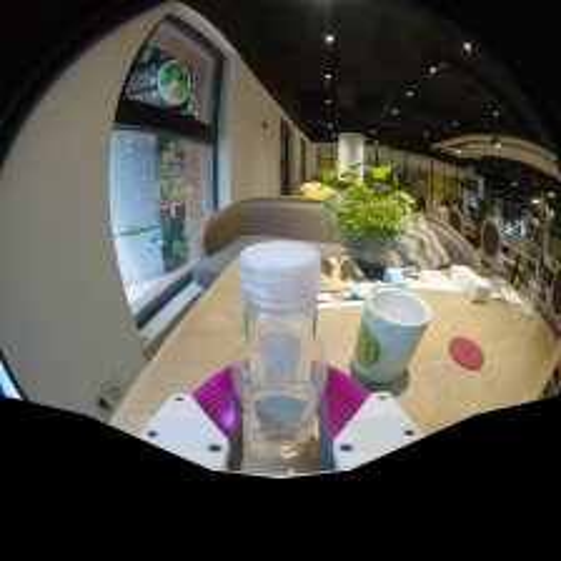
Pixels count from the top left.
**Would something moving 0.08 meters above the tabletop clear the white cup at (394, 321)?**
No

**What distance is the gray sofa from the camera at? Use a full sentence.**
Seen from the camera, the gray sofa lies at a depth of 1.532 meters.

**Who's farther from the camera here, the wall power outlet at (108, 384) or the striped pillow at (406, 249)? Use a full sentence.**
Comparing the wall power outlet at (108, 384) with the striped pillow at (406, 249), the object at greater depth is the striped pillow.

